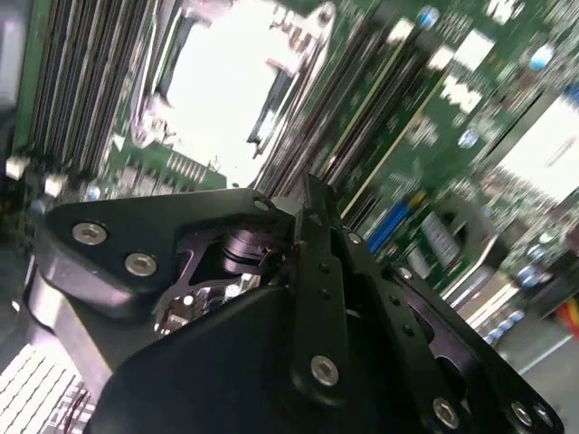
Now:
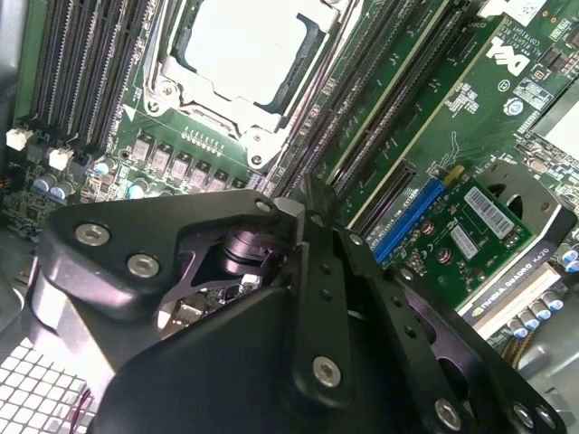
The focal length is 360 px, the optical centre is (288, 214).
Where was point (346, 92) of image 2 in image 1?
[316, 126]
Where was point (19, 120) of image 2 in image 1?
[17, 149]
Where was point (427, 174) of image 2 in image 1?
[393, 197]
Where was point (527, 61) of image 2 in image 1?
[478, 99]
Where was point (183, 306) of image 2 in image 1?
[170, 316]
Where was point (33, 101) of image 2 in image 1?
[30, 132]
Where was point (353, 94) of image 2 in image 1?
[321, 128]
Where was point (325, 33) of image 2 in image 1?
[293, 76]
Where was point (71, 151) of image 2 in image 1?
[65, 176]
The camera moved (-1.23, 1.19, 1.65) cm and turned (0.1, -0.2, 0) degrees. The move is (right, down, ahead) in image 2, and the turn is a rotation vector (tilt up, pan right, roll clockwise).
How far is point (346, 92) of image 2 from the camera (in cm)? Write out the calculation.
Match in image 1: (316, 126)
Lens distortion: small
With the camera's turn undone = (316, 126) rotated by (-0.1, 0.2, 0) degrees = (317, 127)
Disparity in y = 127 - 92 = 35 px
Pixels from centre = 127 - 214 = -87 px
Depth = (focal length · move down - pixels from centre · move ahead) / disparity = (360 · 1.19 - (-87) · 1.65) / 35 = (428.4 - (-143.55)) / 35 = 571.95 / 35 = 16.3 cm
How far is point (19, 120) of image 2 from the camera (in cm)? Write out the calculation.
Match in image 1: (17, 149)
Lens distortion: small
With the camera's turn undone = (17, 149) rotated by (-0.1, 0.2, 0) degrees = (19, 150)
Disparity in y = 150 - 120 = 30 px
Pixels from centre = 150 - 214 = -64 px
Depth = (focal length · move down - pixels from centre · move ahead) / disparity = (360 · 1.19 - (-64) · 1.65) / 30 = (428.4 - (-105.6)) / 30 = 534 / 30 = 17.8 cm
